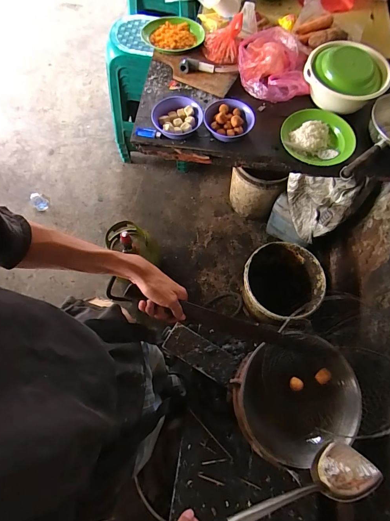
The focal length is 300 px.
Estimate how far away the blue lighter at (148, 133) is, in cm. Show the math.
Opposite edges: (135, 131), (161, 134)
True span ≈ 8.1 cm
Apparent span = √((161 - 135)² + (134 - 131)²) = 26 px
Distance = focal length × true span / apparent span = 300 × 8.1 / 26 = 93.5 cm
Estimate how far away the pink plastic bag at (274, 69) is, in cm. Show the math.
Opposite edges: (274, 26), (274, 102)
True span ≈ 24.8 cm
Apparent span = 102 - 26 = 76 px
Distance = focal length × true span / apparent span = 300 × 24.8 / 76 = 97.9 cm
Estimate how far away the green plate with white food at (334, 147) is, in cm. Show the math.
Opposite edges: (280, 137), (356, 137)
True span ≈ 22.9 cm
Apparent span = 356 - 280 = 76 px
Distance = focal length × true span / apparent span = 300 × 22.9 / 76 = 90.4 cm
